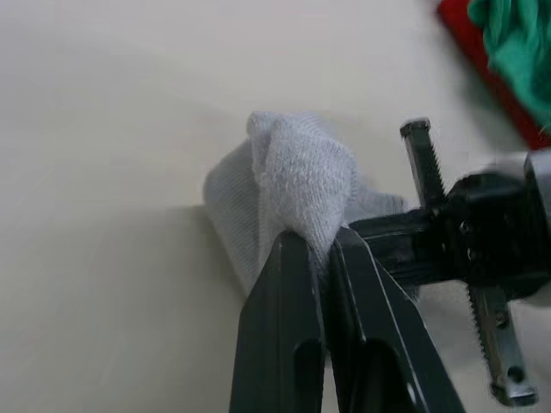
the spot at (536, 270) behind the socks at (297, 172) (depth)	0.9 inches
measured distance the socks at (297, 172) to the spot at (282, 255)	1.0 inches
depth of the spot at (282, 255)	2.9 inches
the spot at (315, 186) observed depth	3.3 inches
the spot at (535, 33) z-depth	11.3 inches
